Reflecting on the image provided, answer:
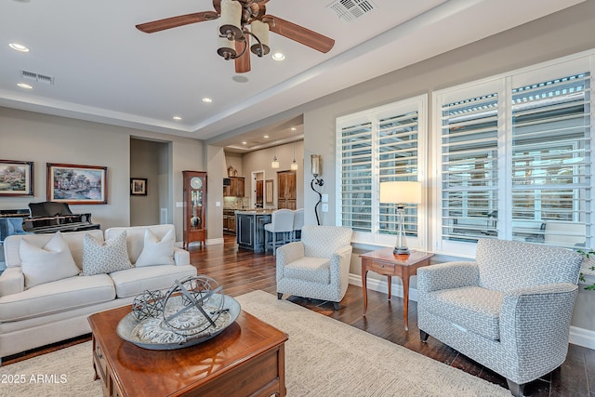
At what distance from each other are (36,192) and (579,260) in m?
7.64

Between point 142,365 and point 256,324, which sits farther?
point 256,324

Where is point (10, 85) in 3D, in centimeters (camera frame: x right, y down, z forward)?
(-438, -173, 423)

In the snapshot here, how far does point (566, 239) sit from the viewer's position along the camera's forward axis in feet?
7.77

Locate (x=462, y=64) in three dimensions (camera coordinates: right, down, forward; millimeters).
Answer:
(1771, -1437, 2971)

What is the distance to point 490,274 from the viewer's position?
2377mm

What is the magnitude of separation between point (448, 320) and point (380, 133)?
2388mm

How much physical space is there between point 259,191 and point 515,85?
28.0 ft

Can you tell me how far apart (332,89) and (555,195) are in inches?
113

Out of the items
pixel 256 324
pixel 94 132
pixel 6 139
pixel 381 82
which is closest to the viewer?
pixel 256 324

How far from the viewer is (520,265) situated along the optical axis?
7.30 ft

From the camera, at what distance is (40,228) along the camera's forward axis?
3992mm

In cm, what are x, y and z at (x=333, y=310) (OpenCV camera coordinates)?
(40, 125, 310)

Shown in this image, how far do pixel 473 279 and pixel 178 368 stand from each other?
94.6 inches

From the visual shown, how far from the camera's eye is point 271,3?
245 cm

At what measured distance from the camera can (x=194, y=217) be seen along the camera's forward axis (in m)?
7.04

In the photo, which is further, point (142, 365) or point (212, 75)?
point (212, 75)

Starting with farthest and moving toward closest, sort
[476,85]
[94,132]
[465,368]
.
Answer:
[94,132]
[476,85]
[465,368]

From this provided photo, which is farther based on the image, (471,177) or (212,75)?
(212,75)

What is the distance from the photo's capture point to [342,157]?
13.5 ft

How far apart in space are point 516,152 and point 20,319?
14.7 ft

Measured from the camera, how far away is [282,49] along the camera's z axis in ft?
10.5

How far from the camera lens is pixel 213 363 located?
1.32 metres
